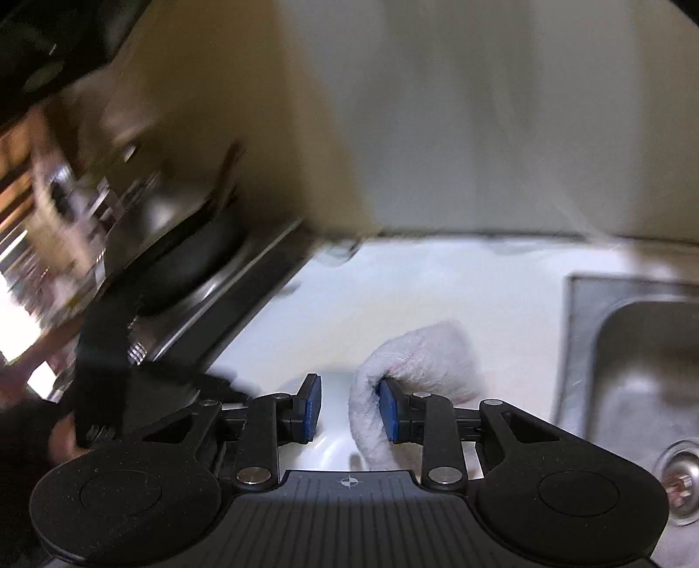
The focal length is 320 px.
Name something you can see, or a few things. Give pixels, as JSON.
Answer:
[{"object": "steel sink", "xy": [647, 363]}]

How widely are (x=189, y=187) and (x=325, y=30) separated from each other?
0.971 ft

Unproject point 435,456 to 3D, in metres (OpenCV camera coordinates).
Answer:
(0.019, 0.033, 0.062)

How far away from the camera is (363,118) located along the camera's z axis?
1.369 feet

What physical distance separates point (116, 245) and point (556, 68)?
60.0cm

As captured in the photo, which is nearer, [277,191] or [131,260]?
[131,260]

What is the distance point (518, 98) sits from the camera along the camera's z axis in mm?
291

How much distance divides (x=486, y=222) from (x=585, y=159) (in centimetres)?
18.1

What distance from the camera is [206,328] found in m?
0.446

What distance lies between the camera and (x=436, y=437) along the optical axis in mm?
71

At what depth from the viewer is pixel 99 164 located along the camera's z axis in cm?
67.0

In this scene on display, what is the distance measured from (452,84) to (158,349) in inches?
20.03

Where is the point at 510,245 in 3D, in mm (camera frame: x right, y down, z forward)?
(229, -79, 418)

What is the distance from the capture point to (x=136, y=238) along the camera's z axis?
1.203ft

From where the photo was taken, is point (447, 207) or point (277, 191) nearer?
point (447, 207)

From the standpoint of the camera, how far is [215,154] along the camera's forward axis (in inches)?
23.82

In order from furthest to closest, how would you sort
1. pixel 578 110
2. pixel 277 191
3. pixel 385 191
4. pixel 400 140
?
pixel 277 191 → pixel 385 191 → pixel 400 140 → pixel 578 110

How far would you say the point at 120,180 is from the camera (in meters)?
0.650
